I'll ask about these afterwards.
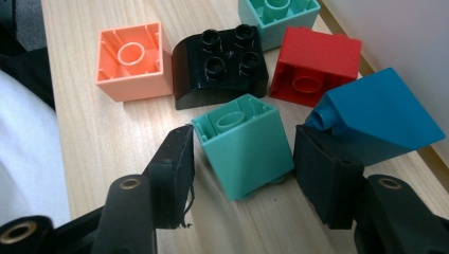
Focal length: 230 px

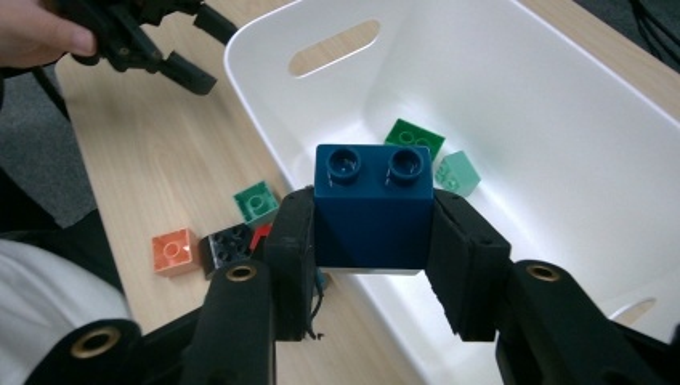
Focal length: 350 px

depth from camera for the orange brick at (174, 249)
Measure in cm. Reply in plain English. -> The orange brick at (174, 249) lies at roughly 29.3cm from the camera.
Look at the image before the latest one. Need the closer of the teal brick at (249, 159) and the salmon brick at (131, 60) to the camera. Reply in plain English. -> Of the teal brick at (249, 159) and the salmon brick at (131, 60), nearest the camera position is the teal brick.
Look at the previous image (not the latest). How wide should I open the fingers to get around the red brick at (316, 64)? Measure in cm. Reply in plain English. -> Side to side, the width of the red brick at (316, 64) is about 3.2cm.
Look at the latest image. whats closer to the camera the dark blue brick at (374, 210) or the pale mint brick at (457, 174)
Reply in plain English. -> Comparing the dark blue brick at (374, 210) with the pale mint brick at (457, 174), the nearer to the camera is the dark blue brick.
